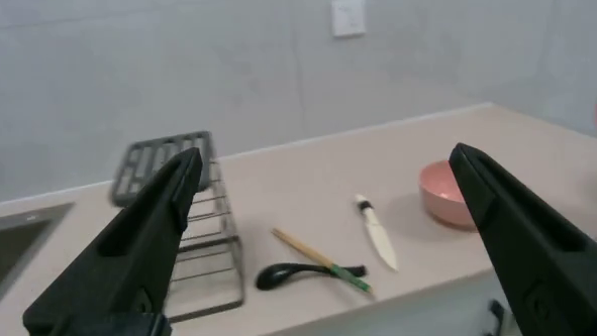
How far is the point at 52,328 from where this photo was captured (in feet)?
0.206

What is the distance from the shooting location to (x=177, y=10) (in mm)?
766

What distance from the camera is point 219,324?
16.93 inches

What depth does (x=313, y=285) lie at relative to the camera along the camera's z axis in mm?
468

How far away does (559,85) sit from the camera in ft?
3.594

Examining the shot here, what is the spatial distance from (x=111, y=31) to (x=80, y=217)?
0.426m

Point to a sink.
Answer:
[7, 242]

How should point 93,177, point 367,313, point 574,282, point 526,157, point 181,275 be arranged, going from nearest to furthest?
point 574,282 < point 367,313 < point 181,275 < point 526,157 < point 93,177

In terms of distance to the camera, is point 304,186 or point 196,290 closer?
point 196,290

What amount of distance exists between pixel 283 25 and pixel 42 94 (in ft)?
1.948

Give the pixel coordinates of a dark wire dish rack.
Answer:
(190,218)

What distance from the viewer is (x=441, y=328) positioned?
19.93 inches

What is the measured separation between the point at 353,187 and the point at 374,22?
0.465 metres

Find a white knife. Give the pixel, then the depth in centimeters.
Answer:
[376, 230], 54.7 centimeters

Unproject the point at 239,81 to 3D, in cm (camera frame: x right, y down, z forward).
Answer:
(-15.2, -22.5, 86.3)

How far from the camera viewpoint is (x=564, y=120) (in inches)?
46.20

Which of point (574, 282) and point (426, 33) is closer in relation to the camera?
point (574, 282)

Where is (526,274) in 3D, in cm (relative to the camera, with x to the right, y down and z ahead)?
(6.0, 2.8, 8.4)

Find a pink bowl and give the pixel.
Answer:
[446, 191]

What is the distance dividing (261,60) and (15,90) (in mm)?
571

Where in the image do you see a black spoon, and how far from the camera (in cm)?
[276, 275], 47.0 cm

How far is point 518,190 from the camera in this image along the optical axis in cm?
9.6
